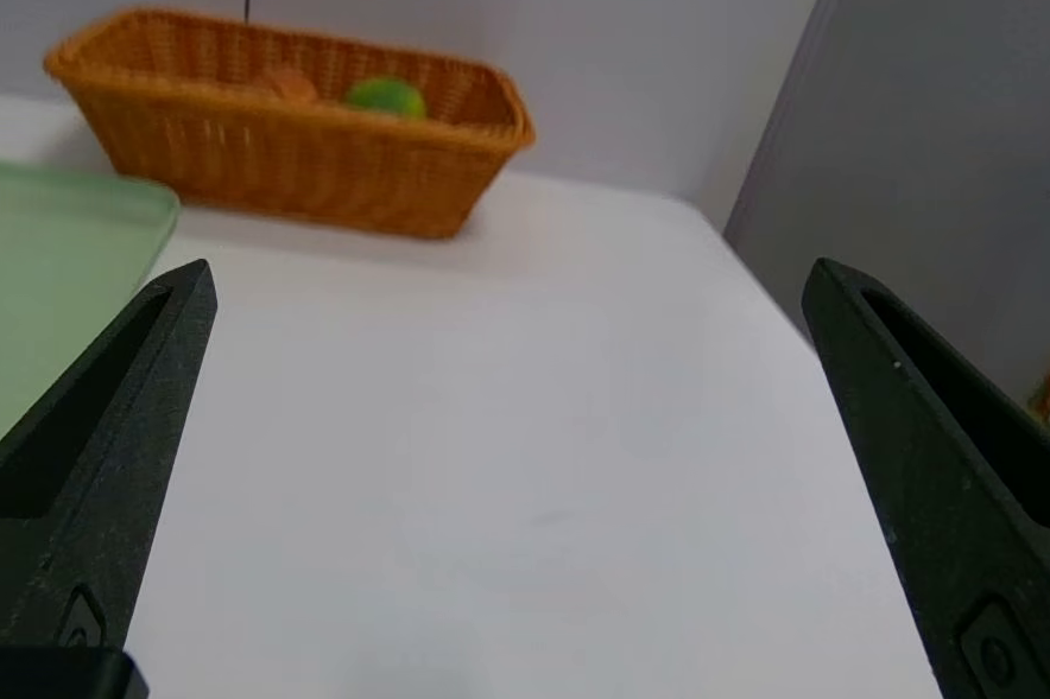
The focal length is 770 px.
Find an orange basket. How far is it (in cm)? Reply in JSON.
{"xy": [324, 161], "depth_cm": 46.1}
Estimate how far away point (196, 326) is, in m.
0.110
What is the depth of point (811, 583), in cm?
30.6
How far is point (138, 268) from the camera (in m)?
0.408
